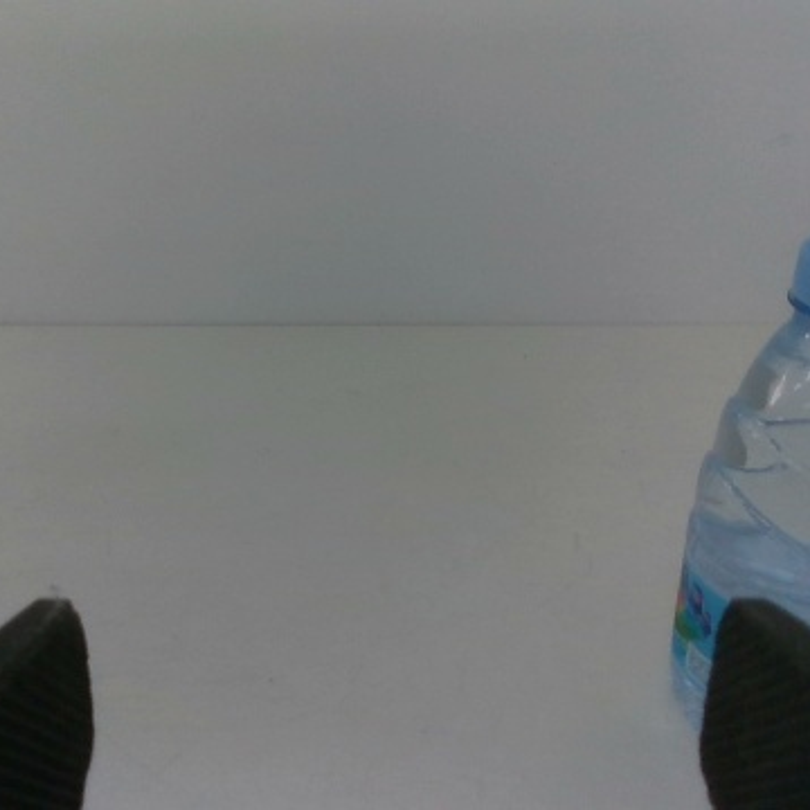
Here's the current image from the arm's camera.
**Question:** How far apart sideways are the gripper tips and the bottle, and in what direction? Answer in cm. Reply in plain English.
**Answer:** I'd say 11.5 cm right.

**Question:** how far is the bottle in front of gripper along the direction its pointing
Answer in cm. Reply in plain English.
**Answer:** The bottle is 14.3 cm ahead.

